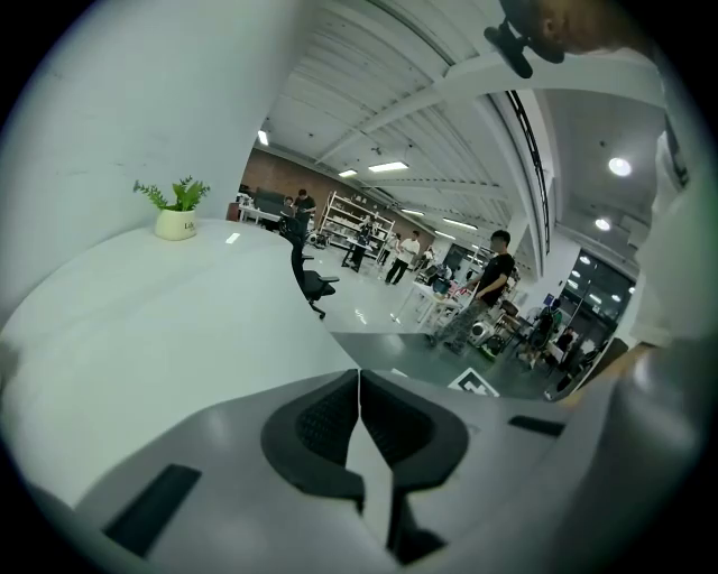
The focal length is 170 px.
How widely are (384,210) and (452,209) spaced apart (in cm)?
197.9

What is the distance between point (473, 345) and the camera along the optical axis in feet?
8.18

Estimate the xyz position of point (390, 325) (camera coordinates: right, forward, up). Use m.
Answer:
(0.526, 2.620, -0.603)

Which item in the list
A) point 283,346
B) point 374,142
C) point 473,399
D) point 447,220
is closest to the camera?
point 473,399

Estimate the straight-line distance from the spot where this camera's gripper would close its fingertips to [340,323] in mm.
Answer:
2085

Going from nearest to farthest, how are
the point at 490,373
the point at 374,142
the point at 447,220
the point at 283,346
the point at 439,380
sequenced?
the point at 283,346
the point at 439,380
the point at 490,373
the point at 374,142
the point at 447,220

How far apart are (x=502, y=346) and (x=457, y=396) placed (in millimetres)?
3441

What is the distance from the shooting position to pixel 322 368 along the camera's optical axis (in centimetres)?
22.6

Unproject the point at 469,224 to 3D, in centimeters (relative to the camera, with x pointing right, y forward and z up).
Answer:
(308.6, 403.8, 174.4)

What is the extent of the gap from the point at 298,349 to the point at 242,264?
290mm

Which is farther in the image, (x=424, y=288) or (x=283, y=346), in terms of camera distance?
(x=424, y=288)

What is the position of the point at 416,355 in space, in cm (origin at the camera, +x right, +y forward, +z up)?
(66.7, 178.6, -77.4)

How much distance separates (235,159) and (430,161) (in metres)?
3.08

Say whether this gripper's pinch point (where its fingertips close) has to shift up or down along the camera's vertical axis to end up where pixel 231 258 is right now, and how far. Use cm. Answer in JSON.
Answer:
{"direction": "up", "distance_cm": 12.9}

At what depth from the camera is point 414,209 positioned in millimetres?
4694

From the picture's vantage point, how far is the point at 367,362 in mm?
1424

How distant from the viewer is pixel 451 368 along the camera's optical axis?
178.7 cm

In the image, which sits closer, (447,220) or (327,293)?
(327,293)

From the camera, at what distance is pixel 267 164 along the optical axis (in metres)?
3.99

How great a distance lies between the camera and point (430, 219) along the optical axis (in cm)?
465.5

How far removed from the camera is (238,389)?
14.4cm

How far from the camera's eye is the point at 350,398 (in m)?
0.10

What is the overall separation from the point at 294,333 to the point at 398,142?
341.9 centimetres

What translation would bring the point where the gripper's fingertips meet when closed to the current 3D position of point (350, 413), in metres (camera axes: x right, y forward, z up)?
(-0.013, -0.016, -0.027)

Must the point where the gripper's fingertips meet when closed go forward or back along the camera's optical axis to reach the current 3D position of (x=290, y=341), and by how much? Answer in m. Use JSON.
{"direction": "forward", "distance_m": 0.134}

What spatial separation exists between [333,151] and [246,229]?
13.300 ft

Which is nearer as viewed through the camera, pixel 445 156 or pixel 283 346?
pixel 283 346
